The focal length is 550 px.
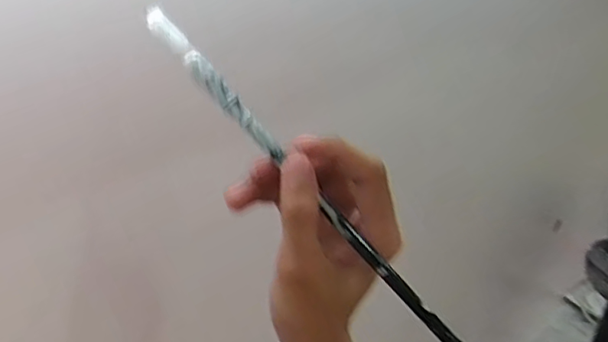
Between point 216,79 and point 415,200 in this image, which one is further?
point 415,200

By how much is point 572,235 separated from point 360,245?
1.125 metres

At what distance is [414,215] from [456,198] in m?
0.130

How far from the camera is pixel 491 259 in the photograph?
4.556ft

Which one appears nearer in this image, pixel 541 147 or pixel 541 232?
pixel 541 147

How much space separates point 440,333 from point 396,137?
41.27 inches

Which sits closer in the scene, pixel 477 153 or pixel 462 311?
pixel 477 153

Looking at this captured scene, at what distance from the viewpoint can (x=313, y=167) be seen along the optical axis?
0.927ft

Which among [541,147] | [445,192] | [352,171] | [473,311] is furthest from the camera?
[473,311]

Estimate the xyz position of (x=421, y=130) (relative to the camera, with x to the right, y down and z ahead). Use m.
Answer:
(0.260, -0.087, 1.261)

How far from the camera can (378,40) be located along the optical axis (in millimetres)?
1219

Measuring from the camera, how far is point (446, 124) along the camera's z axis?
3.930ft

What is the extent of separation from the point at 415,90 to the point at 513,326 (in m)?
0.710

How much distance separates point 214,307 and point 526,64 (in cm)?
65.8

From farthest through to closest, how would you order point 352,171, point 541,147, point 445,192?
point 445,192
point 541,147
point 352,171

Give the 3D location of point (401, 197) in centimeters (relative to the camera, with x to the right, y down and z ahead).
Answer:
(24.7, 7.1, 142.0)

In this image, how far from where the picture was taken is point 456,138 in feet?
3.953

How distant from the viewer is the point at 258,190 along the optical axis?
0.966ft

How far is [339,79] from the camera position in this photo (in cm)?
132.9

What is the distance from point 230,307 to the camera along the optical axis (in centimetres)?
52.7

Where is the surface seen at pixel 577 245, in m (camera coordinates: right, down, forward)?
(0.609, 0.170, 1.275)

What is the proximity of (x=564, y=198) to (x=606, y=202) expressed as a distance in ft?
0.242

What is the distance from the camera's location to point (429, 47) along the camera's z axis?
3.629 feet
